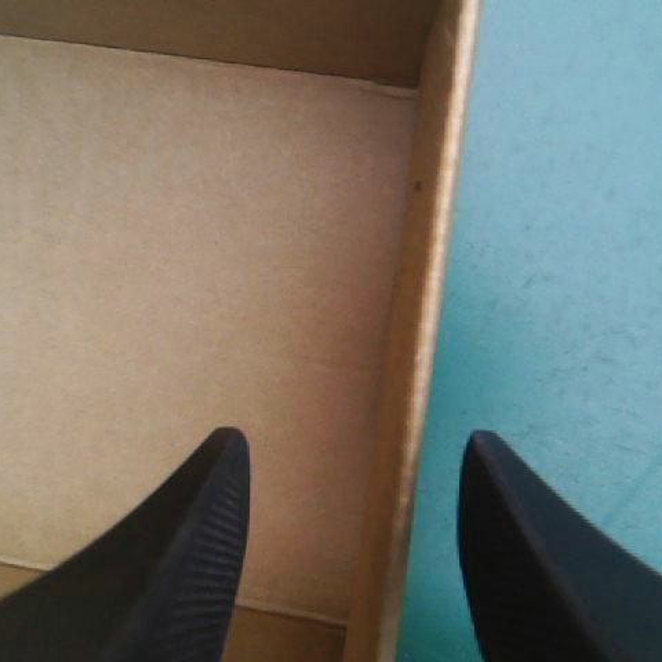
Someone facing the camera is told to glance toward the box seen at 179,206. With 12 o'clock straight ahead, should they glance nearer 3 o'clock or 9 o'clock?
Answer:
3 o'clock.
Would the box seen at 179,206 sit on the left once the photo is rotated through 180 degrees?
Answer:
No.
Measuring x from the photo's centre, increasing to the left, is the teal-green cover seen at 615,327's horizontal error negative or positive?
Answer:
Negative.
